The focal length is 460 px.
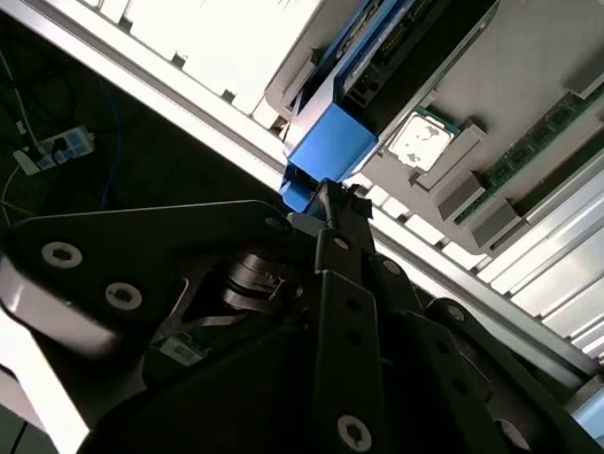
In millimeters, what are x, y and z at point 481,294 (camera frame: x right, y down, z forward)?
(153, 58, 388)

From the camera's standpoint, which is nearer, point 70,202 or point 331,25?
point 331,25

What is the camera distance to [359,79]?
155 mm

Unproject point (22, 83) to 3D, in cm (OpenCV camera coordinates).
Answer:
(-69.9, -35.8, 111.6)

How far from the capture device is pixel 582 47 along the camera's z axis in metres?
0.282

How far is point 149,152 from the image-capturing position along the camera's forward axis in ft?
3.916

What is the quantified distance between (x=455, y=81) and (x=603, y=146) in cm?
10.7

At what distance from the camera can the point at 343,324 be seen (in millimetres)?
86

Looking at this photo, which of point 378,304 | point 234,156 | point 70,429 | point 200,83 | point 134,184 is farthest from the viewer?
point 134,184

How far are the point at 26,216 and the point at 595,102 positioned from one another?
4.708 feet

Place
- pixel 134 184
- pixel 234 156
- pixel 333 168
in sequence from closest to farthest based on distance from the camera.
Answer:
1. pixel 333 168
2. pixel 234 156
3. pixel 134 184

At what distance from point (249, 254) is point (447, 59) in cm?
9.6

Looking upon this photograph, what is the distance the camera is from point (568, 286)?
0.377 metres

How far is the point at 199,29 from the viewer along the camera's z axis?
29.4cm

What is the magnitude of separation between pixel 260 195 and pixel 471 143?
96.9 centimetres

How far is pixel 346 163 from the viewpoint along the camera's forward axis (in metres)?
0.165

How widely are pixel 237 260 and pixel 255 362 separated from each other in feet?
0.111

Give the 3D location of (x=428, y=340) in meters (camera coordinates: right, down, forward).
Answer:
(0.026, 0.023, 0.093)

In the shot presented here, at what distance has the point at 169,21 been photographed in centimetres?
29.2

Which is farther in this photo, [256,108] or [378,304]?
[256,108]

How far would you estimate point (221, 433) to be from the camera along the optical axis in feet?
0.206

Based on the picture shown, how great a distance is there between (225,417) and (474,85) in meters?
0.286

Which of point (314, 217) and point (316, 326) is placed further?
point (314, 217)
